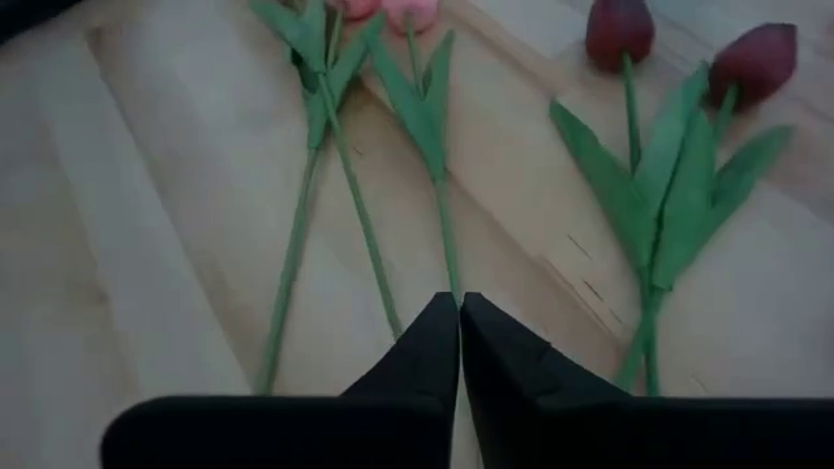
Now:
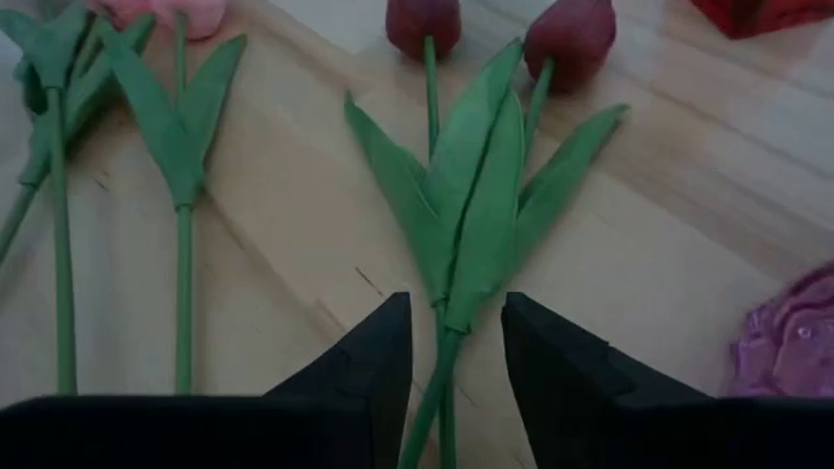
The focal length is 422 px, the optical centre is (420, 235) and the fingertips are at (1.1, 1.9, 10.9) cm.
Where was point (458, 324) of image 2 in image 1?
[662, 283]
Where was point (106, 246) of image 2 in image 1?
[373, 199]
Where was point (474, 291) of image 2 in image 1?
[676, 262]
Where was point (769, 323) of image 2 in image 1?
out of view
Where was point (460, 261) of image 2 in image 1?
[663, 240]
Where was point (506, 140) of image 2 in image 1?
[698, 150]
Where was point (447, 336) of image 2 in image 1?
[652, 293]
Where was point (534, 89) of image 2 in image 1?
[720, 109]
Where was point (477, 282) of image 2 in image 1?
[678, 256]
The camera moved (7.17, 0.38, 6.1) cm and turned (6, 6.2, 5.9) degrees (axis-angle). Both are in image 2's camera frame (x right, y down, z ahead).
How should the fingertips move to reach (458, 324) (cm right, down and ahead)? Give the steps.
Same point in image 1: (662, 283)
Lens distortion: small
With the camera's turn undone = (662, 283) rotated by (-6, -6.2, -5.9) degrees = (613, 303)
Disparity in x = 613 - 458 = 155 px
Pixels from centre = 613 - 420 = 193 px
Depth = (focal length · move right - pixels from centre · move ahead) / disparity = (422 · 7.17 - 193 · 6.1) / 155 = (3025.74 - 1177.3) / 155 = 1848.44 / 155 = 11.9 cm
Right of the camera = (x - centre x) · depth / focal length = (458 - 420) · 11.9 / 422 = 1.1 cm
Down from the camera = (y - centre y) · depth / focal length = (324 - 235) · 11.9 / 422 = 2.5 cm
Offset = (right, down, depth) - fingertips = (1.1, 2.5, 11.9) - (1.1, 1.9, 10.9) = (0.0, 0.6, 1.0) cm
Between the fingers? maybe
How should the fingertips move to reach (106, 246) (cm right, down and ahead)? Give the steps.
Same point in image 1: (373, 199)
Lens distortion: small
With the camera's turn undone = (373, 199) rotated by (-6, -6.2, -5.9) degrees = (325, 250)
Disparity in x = 325 - 106 = 219 px
Pixels from centre = 325 - 420 = -95 px
Depth = (focal length · move right - pixels from centre · move ahead) / disparity = (422 · 7.17 - (-95) · 6.1) / 219 = (3025.74 - (-579.5)) / 219 = 3605.24 / 219 = 16.5 cm
Right of the camera ≈ -12.5 cm
Down from the camera ≈ 0.4 cm
Offset = (right, down, depth) - fingertips = (-12.5, 0.4, 16.5) - (1.1, 1.9, 10.9) = (-13.6, -1.5, 5.6) cm
Between the fingers? no
